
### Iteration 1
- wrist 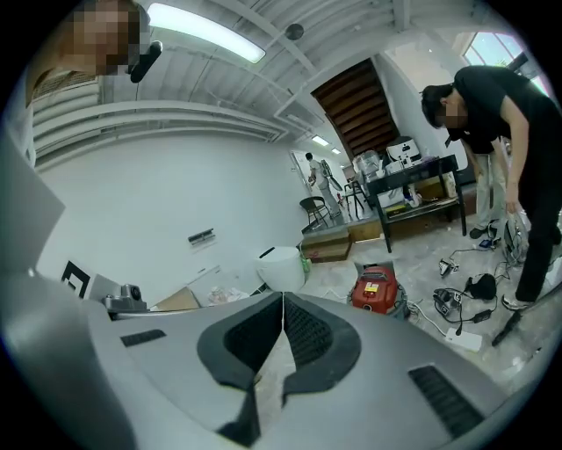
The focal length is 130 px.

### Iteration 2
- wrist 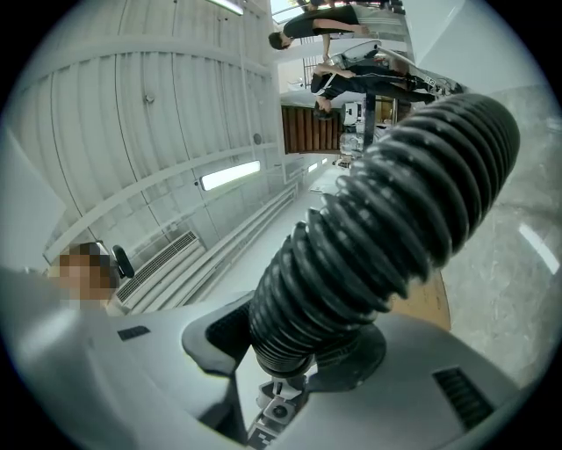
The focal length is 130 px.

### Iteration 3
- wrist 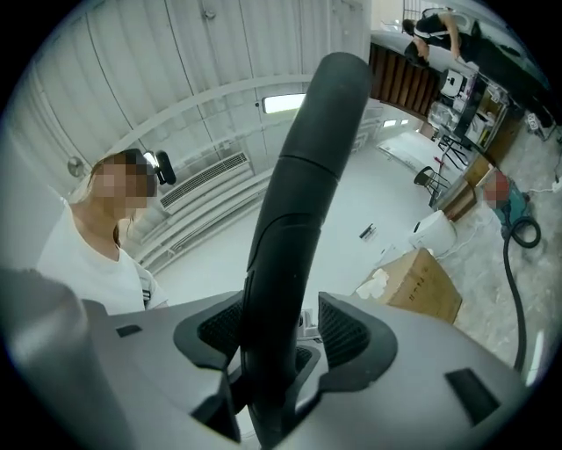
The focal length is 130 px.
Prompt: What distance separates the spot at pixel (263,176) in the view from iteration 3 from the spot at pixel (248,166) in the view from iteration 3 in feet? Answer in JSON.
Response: {"estimate_ft": 0.9}

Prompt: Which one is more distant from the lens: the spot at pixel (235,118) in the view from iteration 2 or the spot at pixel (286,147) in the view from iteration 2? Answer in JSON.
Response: {"estimate": "spot at pixel (286,147) in the view from iteration 2"}

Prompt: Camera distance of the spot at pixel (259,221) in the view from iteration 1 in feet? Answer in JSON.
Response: {"estimate_ft": 6.8}

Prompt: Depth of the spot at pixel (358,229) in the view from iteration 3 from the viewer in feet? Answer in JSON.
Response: {"estimate_ft": 6.0}

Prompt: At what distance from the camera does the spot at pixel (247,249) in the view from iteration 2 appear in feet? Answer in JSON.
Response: {"estimate_ft": 8.2}

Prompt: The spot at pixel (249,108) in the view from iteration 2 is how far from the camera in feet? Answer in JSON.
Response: {"estimate_ft": 6.7}

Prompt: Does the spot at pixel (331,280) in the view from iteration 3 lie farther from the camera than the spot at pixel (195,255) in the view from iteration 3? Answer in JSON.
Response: {"estimate": false}

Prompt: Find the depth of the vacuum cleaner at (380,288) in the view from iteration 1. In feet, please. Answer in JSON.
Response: {"estimate_ft": 1.7}

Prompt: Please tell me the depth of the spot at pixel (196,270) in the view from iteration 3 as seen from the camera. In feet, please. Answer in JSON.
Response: {"estimate_ft": 5.6}

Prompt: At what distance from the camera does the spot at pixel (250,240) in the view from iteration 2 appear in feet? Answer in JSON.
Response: {"estimate_ft": 8.1}

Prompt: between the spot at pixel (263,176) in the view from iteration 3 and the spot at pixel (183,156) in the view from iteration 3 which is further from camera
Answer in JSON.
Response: {"estimate": "spot at pixel (263,176) in the view from iteration 3"}

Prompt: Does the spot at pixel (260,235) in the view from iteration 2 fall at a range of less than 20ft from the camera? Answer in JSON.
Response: {"estimate": true}

